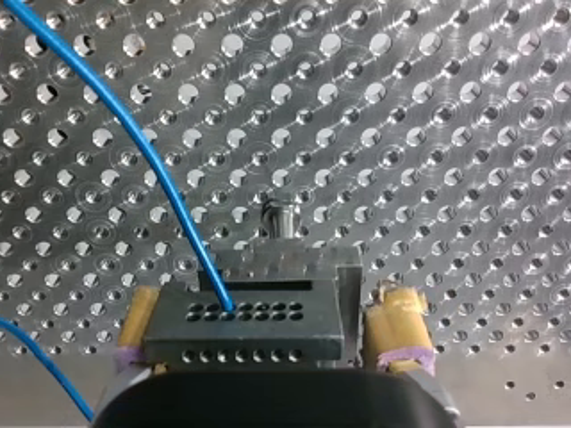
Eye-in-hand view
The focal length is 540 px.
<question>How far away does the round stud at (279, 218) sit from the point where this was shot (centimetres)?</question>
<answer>Around 25.1 cm.</answer>
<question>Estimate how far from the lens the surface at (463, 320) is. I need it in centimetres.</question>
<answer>The depth is 29.6 cm.</answer>
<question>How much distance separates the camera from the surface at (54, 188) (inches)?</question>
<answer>Depth: 9.9 in.</answer>
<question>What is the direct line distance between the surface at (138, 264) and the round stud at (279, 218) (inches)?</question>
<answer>Just about 3.2 in.</answer>
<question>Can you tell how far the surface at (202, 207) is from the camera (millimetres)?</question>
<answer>Estimated at 258 mm.</answer>
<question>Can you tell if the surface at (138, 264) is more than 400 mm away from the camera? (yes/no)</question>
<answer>No</answer>
